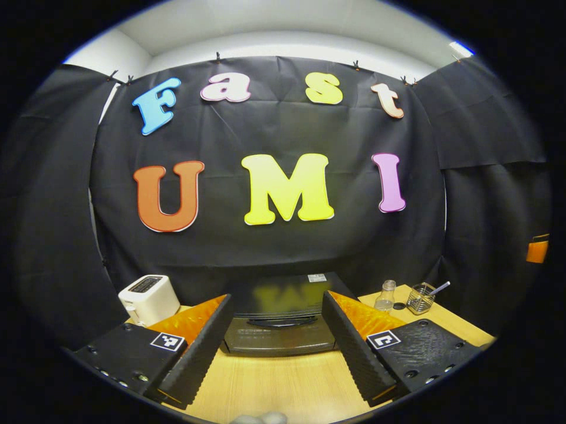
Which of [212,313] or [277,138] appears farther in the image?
[277,138]

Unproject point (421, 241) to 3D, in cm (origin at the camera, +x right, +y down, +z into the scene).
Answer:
(64.6, 14.9, 69.7)

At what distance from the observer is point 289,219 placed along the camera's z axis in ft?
2.147

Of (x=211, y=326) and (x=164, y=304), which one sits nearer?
(x=211, y=326)

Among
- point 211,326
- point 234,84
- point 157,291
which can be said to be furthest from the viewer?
point 234,84

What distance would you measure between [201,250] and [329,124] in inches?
28.82

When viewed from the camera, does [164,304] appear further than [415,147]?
No

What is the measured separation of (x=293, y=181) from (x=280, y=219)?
0.532 ft

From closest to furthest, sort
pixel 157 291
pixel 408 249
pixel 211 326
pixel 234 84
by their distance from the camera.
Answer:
pixel 211 326
pixel 157 291
pixel 234 84
pixel 408 249

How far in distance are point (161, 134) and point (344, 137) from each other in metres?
0.738

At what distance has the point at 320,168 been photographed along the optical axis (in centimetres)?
66.8

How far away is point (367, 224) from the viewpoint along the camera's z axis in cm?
68.8

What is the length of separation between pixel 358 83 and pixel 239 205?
894 millimetres

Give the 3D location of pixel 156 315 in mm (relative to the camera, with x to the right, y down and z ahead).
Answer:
(-375, 347, 383)

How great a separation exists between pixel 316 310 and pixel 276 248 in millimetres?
352

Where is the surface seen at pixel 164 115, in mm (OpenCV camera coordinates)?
(-488, -462, 573)

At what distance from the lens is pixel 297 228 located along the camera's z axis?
0.652 metres

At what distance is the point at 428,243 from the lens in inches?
27.28

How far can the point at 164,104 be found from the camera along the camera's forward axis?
569 mm

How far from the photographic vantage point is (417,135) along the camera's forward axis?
663mm

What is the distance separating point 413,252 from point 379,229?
252 millimetres

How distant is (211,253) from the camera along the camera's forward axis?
0.609 m

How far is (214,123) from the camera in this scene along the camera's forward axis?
0.613 meters
